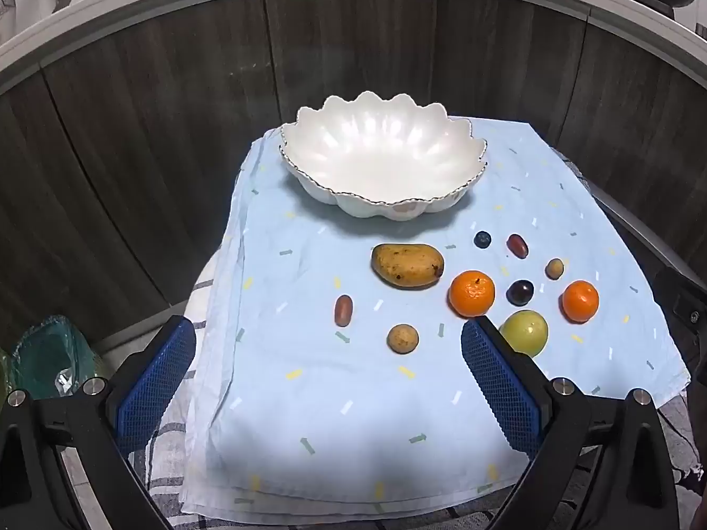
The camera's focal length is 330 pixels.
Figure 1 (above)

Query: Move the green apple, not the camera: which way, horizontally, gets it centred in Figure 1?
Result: left
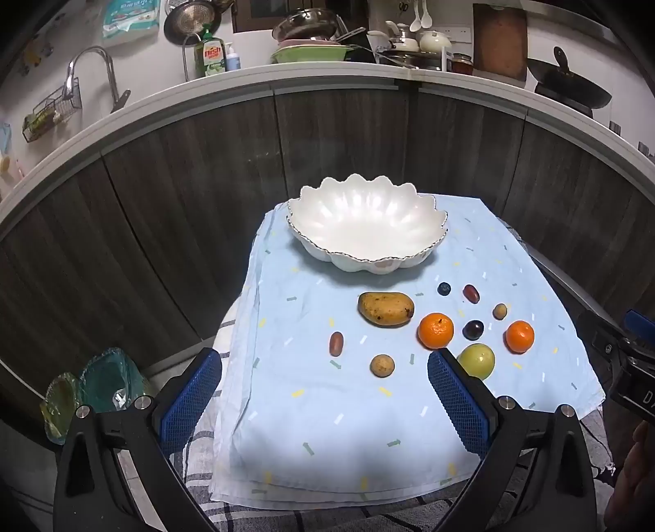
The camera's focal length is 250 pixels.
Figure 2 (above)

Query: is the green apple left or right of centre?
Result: right
